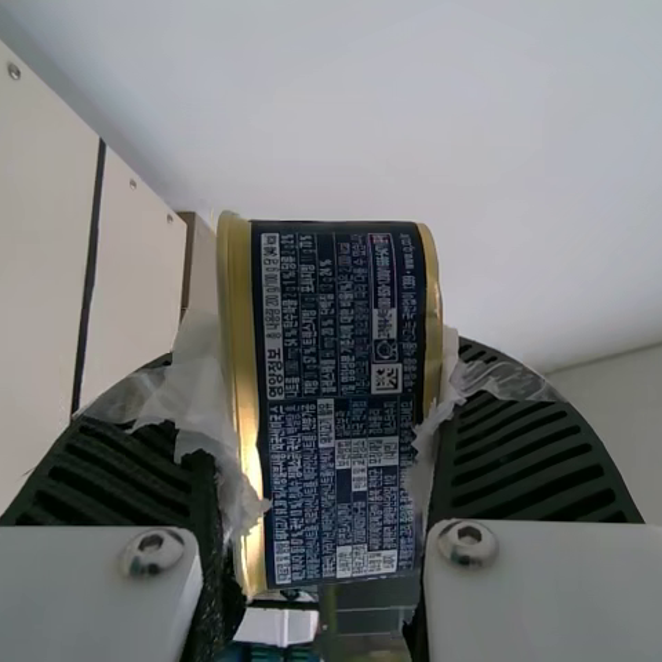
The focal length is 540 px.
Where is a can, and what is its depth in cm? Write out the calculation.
Position in the image: (330, 306)
Edges: (325, 222), (345, 579)
Size in pixels = √((345 − 325)² + (579 − 222)²) = 358 px
True size ≈ 7.8 cm
Distance from the camera = focal length × true size / size in pixels = 540 × 7.8 / 358 = 11.8 cm
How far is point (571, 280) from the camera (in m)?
1.13
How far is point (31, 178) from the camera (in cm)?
52.9
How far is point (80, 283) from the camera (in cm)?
62.4
